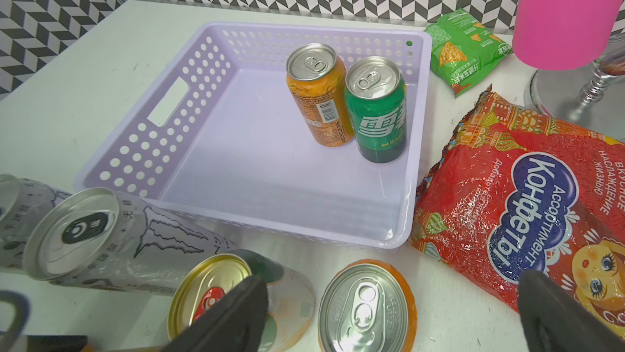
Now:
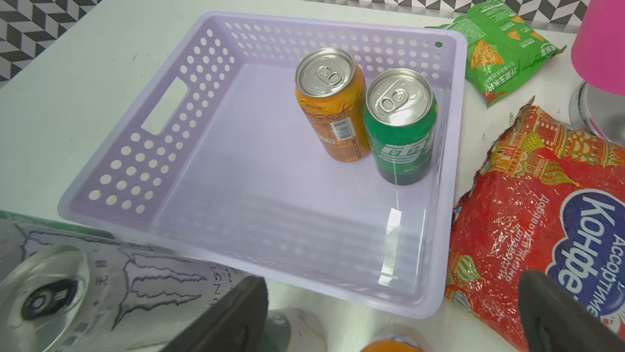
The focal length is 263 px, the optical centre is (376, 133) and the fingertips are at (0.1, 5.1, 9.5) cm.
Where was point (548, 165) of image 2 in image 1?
[502, 135]
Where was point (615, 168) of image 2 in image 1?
[556, 135]
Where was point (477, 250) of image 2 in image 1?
[444, 207]
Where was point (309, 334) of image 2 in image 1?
[300, 281]
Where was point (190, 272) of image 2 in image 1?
[195, 230]
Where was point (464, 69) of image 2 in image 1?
[429, 61]
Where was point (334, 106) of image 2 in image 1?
[319, 88]
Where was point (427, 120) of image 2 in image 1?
[396, 95]
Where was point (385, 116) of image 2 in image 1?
[362, 92]
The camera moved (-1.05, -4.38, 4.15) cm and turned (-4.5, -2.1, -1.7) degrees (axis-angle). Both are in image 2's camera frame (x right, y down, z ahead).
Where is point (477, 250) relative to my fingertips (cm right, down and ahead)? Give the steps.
Same point in image 1: (444, 207)
Lens distortion: small
Without the rotation = (444, 207) rotated by (4.5, 2.1, 1.7) degrees = (451, 188)
Shift in y = 188 - 250 = -62 px
Pixels from centre = 188 - 133 = 55 px
Depth = (focal length * move down - pixels from centre * move ahead) / shift = (263 * (-4.38) - 55 * 4.15) / (-62) = (-1151.94 - 228.25) / (-62) = -1380.19 / (-62) = 22.3 cm
Right of the camera: about 8.4 cm
Down from the camera: about 9.2 cm
From the fingertips = (right, down, depth) - fingertips = (8.4, 9.2, 22.3) - (0.1, 5.1, 9.5) = (8.3, 4.1, 12.8) cm
Between the fingers? no
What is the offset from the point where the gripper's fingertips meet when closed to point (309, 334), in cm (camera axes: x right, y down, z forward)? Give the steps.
Same point in image 1: (300, 281)
Lens distortion: small
Without the rotation = (300, 281) rotated by (4.5, 2.1, 1.7) degrees = (309, 252)
Shift in y = 252 - 334 = -82 px
Pixels from centre = 252 - 133 = 119 px
Depth = (focal length * move down - pixels from centre * move ahead) / shift = (263 * (-4.38) - 119 * 4.15) / (-82) = (-1151.94 - 493.85) / (-82) = -1645.79 / (-82) = 20.1 cm
Right of the camera: about -5.2 cm
Down from the camera: about 14.4 cm
From the fingertips = (right, down, depth) - fingertips = (-5.2, 14.4, 20.1) - (0.1, 5.1, 9.5) = (-5.3, 9.3, 10.6) cm
Between the fingers? no
